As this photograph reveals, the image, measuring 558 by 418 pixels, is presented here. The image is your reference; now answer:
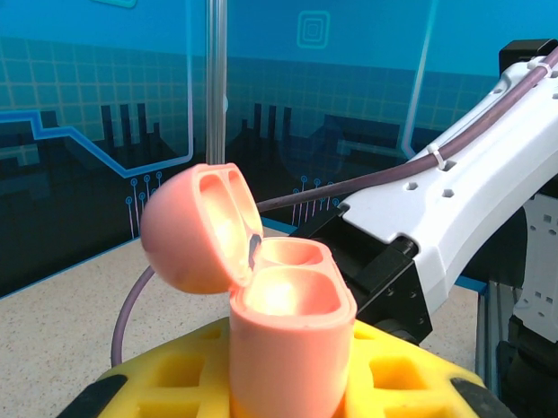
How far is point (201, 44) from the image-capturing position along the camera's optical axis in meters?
0.87

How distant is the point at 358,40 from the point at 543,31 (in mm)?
321

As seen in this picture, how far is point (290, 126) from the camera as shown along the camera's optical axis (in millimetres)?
867

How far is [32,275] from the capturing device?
644 millimetres

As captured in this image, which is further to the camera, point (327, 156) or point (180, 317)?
point (327, 156)

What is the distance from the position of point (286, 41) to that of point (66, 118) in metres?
0.49

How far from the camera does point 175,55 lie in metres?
0.81

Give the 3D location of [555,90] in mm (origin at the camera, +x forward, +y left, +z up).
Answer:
(195, -157, 68)

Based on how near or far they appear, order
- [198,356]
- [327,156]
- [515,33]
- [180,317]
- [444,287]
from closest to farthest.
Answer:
1. [198,356]
2. [444,287]
3. [180,317]
4. [515,33]
5. [327,156]

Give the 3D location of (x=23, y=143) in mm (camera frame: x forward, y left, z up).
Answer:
(580, 425, 109)

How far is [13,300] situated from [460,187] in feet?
2.25

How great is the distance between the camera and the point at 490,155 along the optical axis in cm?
18.1

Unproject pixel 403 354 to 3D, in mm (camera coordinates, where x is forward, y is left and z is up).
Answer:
(67, -24, -28)

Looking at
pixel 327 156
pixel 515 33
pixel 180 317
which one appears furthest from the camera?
pixel 327 156

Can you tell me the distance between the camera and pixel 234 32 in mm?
863

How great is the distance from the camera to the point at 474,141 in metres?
0.19

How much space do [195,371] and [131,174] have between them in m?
0.79

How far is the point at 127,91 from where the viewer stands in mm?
723

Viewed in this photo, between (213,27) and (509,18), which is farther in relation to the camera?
(213,27)

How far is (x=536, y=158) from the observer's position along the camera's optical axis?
0.622 ft

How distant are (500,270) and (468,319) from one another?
18.5cm

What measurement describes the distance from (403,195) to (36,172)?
0.65 meters

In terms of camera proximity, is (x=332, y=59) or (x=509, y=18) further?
(x=332, y=59)
